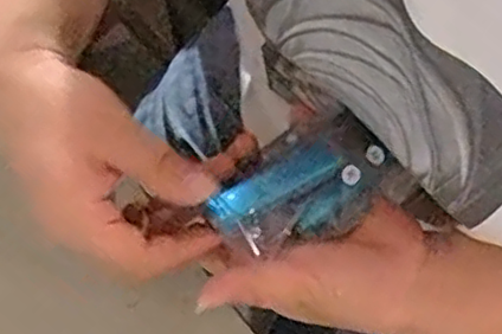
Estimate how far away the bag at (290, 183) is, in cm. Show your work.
Endpoints: (229, 243), (378, 139)
Real span ≈ 9.5 cm
Span in pixels = √((378 − 229)² + (243 − 139)²) = 182 px
Focal length ≈ 740 px
Depth = focal length × real span / span in pixels = 740 × 9.5 / 182 = 38.6 cm
